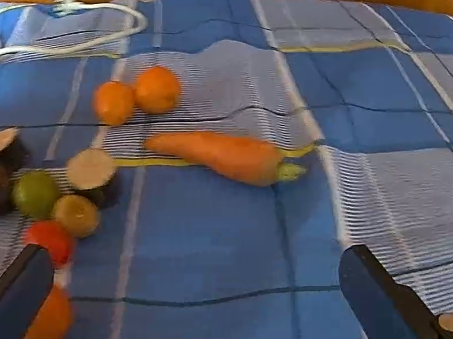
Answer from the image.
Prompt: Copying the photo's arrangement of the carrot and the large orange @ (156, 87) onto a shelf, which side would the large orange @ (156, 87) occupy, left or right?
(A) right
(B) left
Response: B

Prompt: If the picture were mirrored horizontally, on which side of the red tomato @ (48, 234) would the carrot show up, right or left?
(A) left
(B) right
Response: A

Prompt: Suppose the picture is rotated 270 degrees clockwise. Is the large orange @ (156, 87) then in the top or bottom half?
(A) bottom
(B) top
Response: A

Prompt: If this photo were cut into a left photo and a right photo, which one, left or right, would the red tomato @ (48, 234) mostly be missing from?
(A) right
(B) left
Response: A

